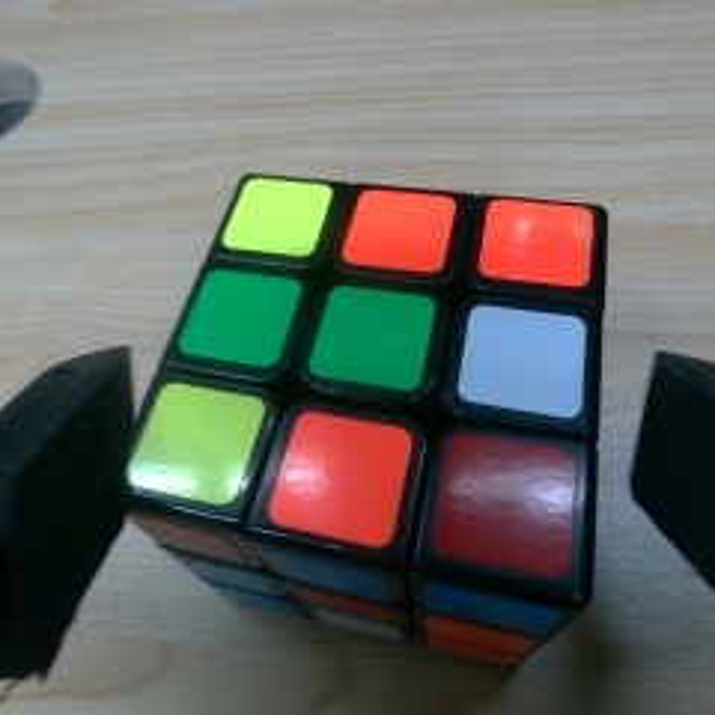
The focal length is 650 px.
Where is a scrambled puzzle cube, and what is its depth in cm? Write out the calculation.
Pixel: (361, 463)
Edge pixels: (147, 398), (595, 438)
Span in the image = sqrt((595 - 147)**2 + (438 - 398)**2) = 450 px
Actual span ~ 5.1 cm
Distance from the camera = focal length * actual span / span in the image = 650 * 5.1 / 450 = 7.4 cm
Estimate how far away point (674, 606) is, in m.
0.11
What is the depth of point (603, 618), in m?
0.11
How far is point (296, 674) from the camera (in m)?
0.12
